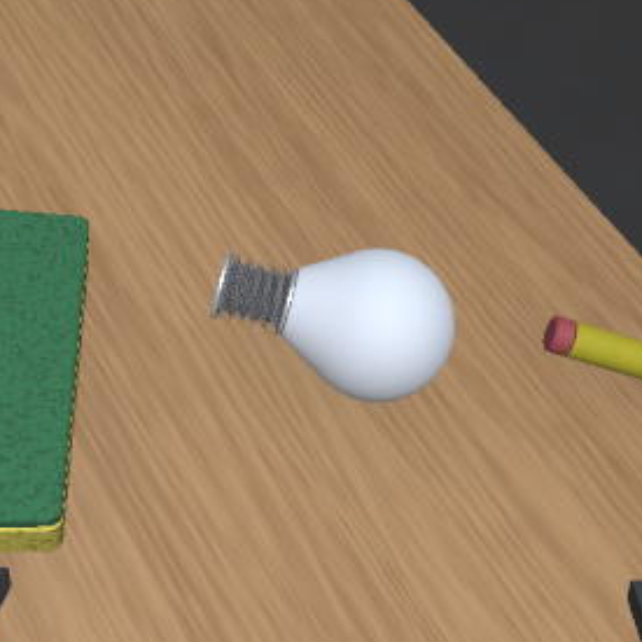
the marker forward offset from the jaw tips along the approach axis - 219 mm
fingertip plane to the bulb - 159 mm
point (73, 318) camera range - 288 mm
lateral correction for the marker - 109 mm to the right
